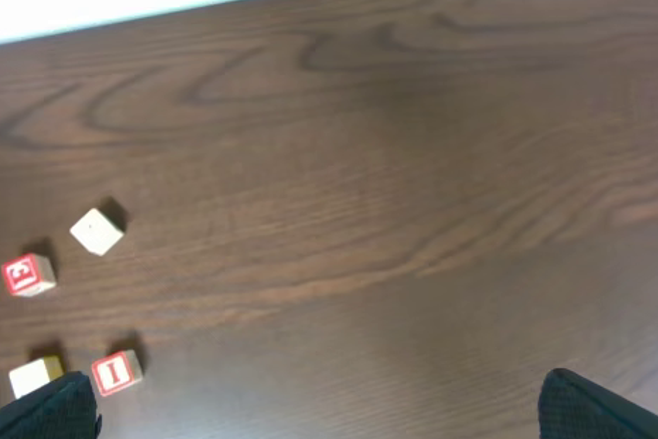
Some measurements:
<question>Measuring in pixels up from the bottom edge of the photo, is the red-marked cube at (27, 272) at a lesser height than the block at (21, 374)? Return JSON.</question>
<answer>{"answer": "no"}</answer>
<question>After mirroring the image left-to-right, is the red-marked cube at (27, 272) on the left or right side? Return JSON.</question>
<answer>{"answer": "right"}</answer>
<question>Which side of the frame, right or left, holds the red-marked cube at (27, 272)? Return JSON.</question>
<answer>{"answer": "left"}</answer>
